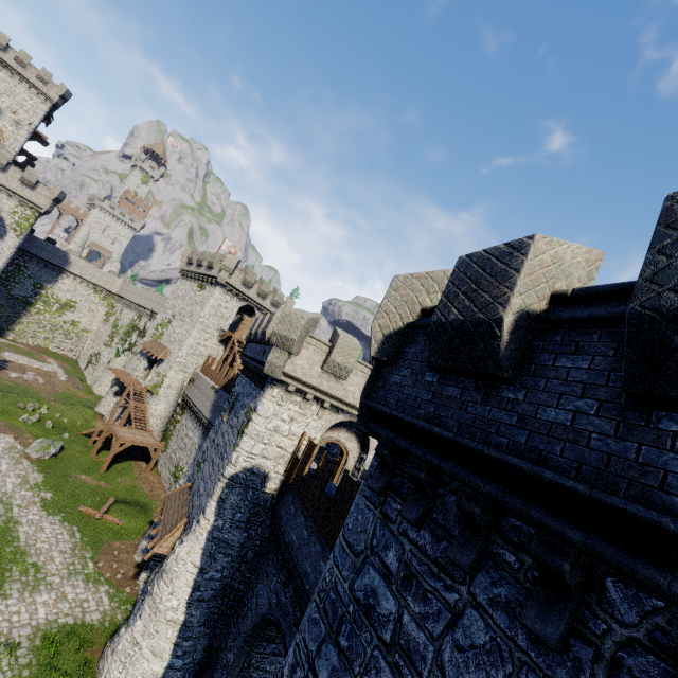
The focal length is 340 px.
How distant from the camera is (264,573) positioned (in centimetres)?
1472

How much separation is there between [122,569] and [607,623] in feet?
82.9

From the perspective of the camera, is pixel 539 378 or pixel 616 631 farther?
pixel 539 378

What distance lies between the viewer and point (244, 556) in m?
15.5

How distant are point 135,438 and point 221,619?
822 inches

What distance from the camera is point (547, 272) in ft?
13.6

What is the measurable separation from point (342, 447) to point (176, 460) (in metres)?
21.4

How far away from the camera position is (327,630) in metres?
5.33

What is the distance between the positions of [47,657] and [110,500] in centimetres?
1254

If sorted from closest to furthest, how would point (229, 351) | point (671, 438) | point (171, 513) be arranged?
point (671, 438), point (171, 513), point (229, 351)

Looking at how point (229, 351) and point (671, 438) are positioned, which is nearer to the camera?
point (671, 438)

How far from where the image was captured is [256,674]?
13422 millimetres

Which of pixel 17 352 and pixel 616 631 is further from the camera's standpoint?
pixel 17 352

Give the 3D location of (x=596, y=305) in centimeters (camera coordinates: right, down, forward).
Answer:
(272, -35, 358)

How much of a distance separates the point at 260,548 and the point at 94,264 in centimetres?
6490

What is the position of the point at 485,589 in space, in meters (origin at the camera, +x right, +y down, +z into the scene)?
(1.58, 2.70, 3.65)

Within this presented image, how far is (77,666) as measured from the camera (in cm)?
1388

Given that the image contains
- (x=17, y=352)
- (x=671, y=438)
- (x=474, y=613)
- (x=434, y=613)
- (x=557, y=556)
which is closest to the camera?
(x=671, y=438)

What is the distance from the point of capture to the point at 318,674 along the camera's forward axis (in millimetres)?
5074

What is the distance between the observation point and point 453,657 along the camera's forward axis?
3602 mm

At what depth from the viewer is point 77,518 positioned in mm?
22391

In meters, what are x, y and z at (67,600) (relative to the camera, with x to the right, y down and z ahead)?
(-13.21, 12.70, 16.48)

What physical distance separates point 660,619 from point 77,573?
82.2 ft
